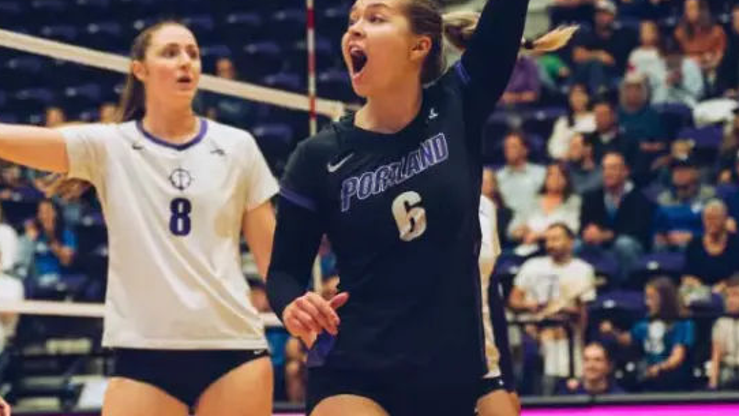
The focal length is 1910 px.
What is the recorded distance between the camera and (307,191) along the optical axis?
4.00m

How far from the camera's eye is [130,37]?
16511 mm

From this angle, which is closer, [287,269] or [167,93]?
[287,269]

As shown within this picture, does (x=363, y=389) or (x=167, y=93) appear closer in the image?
(x=363, y=389)

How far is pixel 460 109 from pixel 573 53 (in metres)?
10.5

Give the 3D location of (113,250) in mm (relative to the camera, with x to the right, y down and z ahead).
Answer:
(-745, 123, 5541)

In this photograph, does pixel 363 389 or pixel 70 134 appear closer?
pixel 363 389

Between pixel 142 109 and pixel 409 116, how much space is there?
5.96 ft

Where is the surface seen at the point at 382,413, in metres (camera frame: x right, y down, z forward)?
(0.03, 0.42, 3.86)

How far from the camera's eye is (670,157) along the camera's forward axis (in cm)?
1276

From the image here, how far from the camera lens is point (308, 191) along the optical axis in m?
4.00

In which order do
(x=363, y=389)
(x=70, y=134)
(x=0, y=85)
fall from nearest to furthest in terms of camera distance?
(x=363, y=389)
(x=70, y=134)
(x=0, y=85)

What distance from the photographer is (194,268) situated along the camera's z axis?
547 cm

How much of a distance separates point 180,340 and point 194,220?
37cm

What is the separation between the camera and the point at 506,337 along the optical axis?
6.08 metres

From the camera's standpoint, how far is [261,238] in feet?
19.0

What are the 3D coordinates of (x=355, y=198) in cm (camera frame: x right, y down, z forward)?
(-3, -2, 395)

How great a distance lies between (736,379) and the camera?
10576mm

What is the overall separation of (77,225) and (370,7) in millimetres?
9890

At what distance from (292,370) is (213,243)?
558 centimetres

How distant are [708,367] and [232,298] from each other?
5790 millimetres

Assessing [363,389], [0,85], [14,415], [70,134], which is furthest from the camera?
[0,85]

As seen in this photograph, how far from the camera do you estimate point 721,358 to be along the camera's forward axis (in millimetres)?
10622
